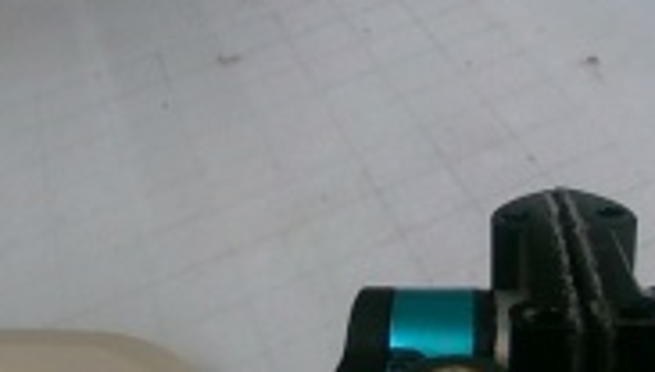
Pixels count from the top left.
Prompt: what's the real distance the spot at (348, 30) to the spot at (452, 277)
Give it in mm. No need to be exact.
Response: 131

Prompt: How far does the spot at (19, 366) lie from the point of view of this shot, in mm? No need to be exact.
Response: 191

Prompt: Estimate the camera's range to the spot at (452, 277). Give it in mm. No need to be exact.
Response: 210

Prompt: Could you estimate how far the spot at (230, 144) is from the camera, in mm? No need to be exact.
Response: 273

